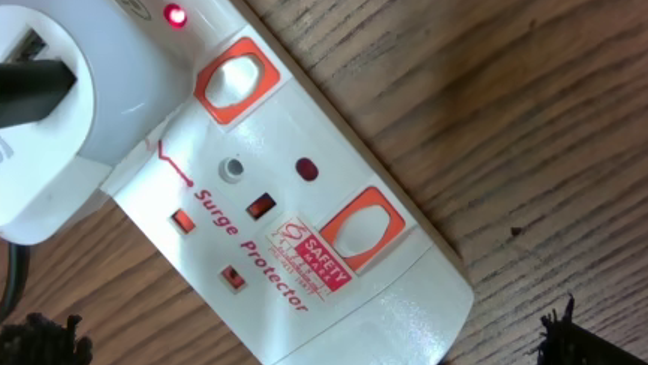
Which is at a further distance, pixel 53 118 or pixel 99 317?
pixel 99 317

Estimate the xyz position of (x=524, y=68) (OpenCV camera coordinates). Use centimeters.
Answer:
(5.9, -3.4, 14.3)

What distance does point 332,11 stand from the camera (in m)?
0.146

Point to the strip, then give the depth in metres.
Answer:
(177, 15), 0.128 metres

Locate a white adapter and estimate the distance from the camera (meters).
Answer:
(121, 47), 0.101 meters

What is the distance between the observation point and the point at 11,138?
106 mm

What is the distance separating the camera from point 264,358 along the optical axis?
0.152 metres

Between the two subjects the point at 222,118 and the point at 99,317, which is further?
the point at 99,317

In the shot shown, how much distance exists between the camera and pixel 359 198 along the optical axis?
0.138 meters

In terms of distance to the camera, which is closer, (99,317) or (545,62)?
(545,62)

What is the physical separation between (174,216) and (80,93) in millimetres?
53

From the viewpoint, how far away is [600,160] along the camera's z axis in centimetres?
14.8

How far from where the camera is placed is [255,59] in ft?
0.435

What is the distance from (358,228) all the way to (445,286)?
0.099ft

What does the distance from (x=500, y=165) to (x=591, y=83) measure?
1.36 inches

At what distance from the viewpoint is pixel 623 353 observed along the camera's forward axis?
7.9 cm

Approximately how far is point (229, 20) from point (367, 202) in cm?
6.3

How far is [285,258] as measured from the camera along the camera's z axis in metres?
0.142

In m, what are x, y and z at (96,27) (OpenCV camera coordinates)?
(-0.048, -0.032, 0.099)
